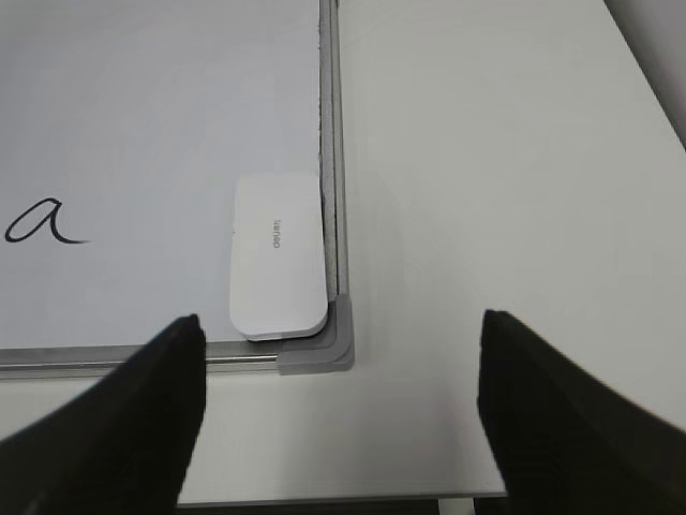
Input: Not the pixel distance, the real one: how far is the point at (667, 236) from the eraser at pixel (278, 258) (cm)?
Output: 24.5 centimeters
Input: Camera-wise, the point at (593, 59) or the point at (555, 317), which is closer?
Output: The point at (555, 317)
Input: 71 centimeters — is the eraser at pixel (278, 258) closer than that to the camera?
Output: Yes
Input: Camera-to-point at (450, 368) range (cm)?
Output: 29.4 centimeters
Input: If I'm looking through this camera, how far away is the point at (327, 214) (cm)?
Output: 35.5 centimeters
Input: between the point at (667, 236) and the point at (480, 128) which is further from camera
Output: The point at (480, 128)
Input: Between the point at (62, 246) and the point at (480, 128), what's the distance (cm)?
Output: 30.9 centimeters
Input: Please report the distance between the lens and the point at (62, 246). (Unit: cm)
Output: 35.5 centimeters
